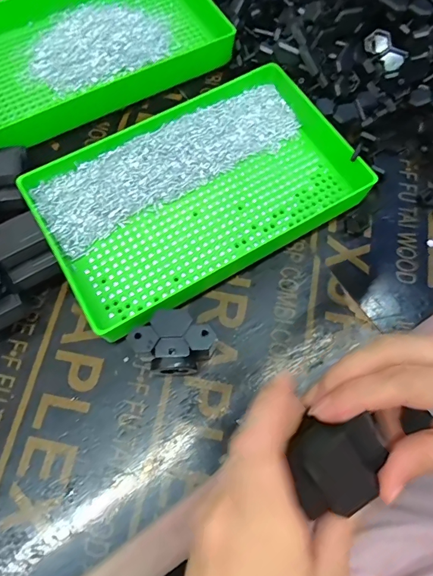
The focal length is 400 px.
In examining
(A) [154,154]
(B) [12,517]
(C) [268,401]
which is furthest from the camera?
(A) [154,154]

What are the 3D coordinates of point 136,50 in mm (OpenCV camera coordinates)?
(-77, -230, 386)

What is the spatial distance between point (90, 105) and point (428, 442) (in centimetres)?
37.9

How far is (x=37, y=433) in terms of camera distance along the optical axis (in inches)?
11.17

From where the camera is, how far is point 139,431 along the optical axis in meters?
0.285

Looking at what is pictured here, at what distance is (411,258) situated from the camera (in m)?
0.334

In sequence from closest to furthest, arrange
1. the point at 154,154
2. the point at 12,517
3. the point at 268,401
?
the point at 268,401 < the point at 12,517 < the point at 154,154

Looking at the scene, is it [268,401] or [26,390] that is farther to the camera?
[26,390]

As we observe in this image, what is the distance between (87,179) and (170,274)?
0.105 metres

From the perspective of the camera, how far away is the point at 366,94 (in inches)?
13.99

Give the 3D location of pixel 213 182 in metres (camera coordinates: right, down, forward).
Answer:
(-0.002, -0.090, 0.343)

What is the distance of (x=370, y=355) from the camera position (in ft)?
0.676

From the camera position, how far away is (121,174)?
1.083 feet

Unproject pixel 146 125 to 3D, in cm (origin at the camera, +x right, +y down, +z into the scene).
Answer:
(-5.9, -13.7, 33.7)

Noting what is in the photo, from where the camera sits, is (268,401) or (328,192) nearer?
(268,401)

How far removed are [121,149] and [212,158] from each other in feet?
0.252

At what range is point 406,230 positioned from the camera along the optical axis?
0.343 m

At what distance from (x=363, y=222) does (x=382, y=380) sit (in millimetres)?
181

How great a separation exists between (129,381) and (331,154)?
25.0 centimetres

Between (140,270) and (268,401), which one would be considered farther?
(140,270)

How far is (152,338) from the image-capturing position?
26.5 centimetres

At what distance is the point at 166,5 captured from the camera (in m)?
0.418

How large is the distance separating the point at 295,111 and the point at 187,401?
267 mm
